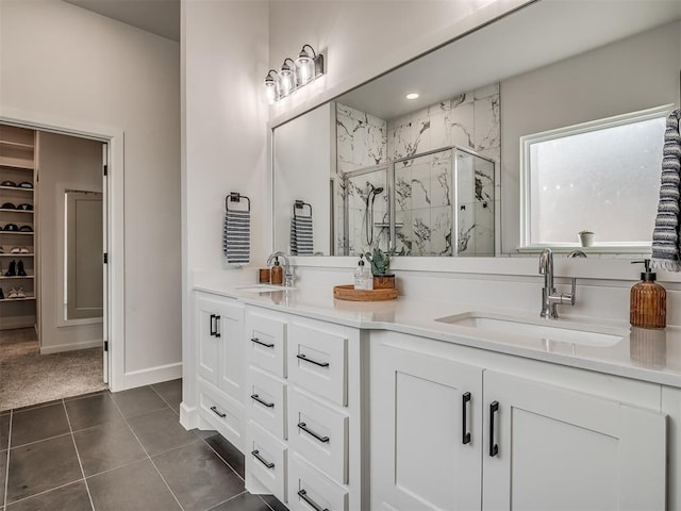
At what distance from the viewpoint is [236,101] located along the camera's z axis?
2.73 meters

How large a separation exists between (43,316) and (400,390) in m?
4.45

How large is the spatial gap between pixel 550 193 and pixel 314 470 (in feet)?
4.44

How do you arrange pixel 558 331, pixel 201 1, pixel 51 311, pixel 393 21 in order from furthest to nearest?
pixel 51 311 > pixel 201 1 > pixel 393 21 > pixel 558 331

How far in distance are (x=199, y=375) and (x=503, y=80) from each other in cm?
229

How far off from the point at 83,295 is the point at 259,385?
3754mm

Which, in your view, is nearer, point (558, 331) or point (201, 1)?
point (558, 331)

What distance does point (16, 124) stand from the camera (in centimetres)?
269

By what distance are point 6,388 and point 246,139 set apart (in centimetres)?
275

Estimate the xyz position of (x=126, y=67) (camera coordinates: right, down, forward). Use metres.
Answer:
(-1.76, -1.54, 3.13)

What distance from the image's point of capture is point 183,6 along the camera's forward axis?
8.15 feet

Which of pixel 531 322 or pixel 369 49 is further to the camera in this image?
pixel 369 49

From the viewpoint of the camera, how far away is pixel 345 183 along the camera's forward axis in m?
2.27

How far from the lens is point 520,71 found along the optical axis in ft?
4.97

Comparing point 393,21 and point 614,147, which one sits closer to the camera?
point 614,147

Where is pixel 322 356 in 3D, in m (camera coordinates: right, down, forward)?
(-0.06, 0.36, 1.36)

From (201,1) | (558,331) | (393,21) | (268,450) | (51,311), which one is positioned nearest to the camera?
(558,331)

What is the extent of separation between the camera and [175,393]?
2.97 m

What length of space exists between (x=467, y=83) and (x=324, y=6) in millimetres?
1303

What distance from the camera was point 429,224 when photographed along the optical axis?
72.5 inches

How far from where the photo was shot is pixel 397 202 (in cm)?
198

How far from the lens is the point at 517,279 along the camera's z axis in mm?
1508

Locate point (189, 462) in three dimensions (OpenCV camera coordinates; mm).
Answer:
(-783, 1076, 1981)
